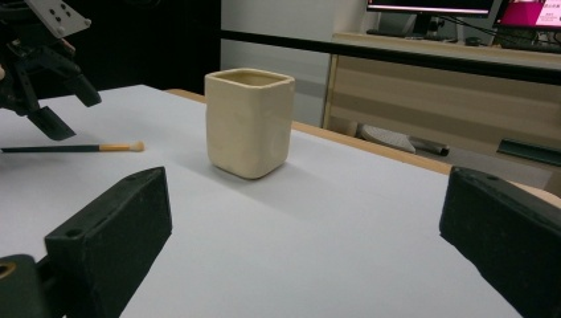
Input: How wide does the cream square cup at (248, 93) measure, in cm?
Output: Looks like 9.4cm.
